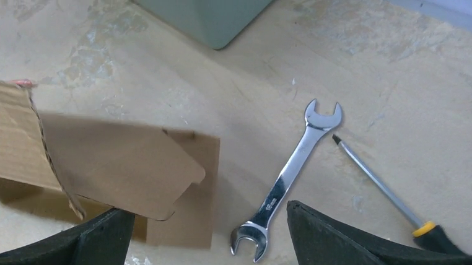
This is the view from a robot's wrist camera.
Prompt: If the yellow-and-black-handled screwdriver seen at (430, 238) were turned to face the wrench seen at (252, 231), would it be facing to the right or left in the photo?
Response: left

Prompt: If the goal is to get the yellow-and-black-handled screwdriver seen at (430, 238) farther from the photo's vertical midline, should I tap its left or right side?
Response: left

